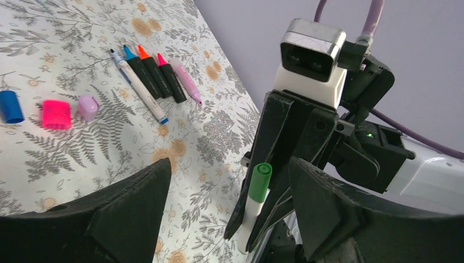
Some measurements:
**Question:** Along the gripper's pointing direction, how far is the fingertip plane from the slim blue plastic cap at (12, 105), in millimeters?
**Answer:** 91 millimeters.

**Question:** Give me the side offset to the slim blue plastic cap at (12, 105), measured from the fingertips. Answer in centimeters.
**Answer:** Left by 22.0 centimeters.

